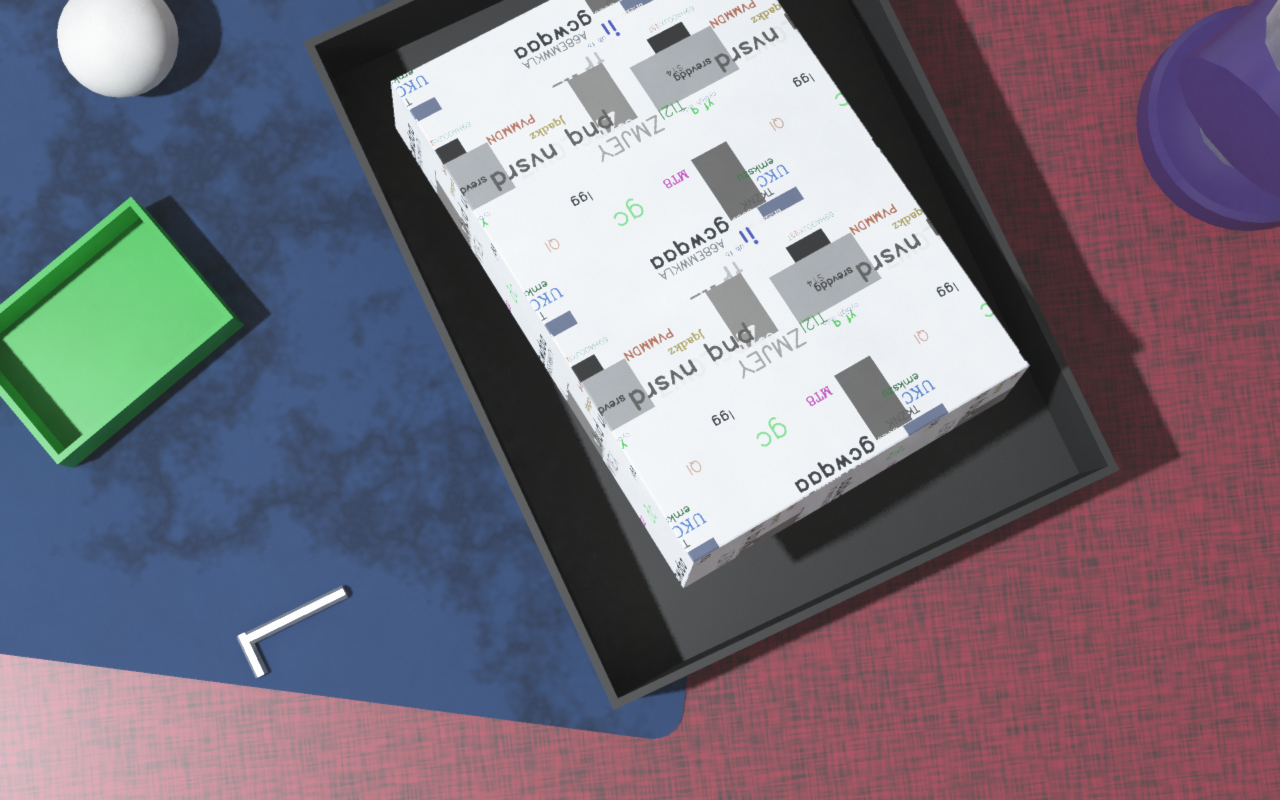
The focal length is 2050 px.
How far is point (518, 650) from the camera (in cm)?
116.8
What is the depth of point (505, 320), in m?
1.18
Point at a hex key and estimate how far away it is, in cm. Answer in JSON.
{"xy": [283, 623], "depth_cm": 116.2}
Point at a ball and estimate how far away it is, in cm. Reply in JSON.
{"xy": [118, 44], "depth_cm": 113.5}
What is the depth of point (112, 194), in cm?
119.1
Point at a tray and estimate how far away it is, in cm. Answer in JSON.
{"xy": [105, 333], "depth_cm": 118.1}
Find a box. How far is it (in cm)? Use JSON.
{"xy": [704, 258], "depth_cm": 105.7}
